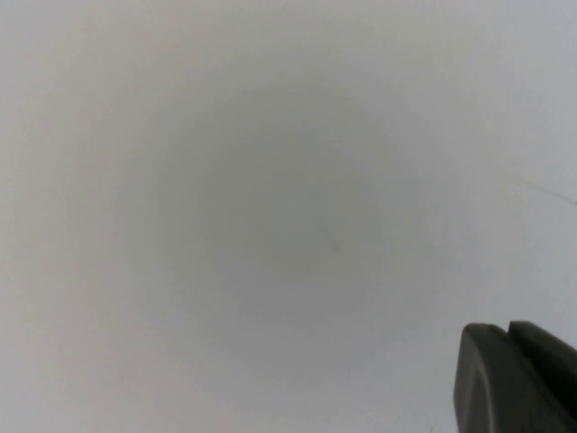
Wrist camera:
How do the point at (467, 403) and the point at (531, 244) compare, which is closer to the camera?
The closer one is the point at (467, 403).
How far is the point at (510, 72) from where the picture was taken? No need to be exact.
The depth is 491 mm.
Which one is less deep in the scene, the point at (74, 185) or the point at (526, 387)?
The point at (526, 387) is closest.
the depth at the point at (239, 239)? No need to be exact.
The camera is 464 mm from the point at (239, 239).
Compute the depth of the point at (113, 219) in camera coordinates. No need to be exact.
The depth is 448 mm.
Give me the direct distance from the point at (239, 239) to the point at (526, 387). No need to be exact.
Just about 386 mm.
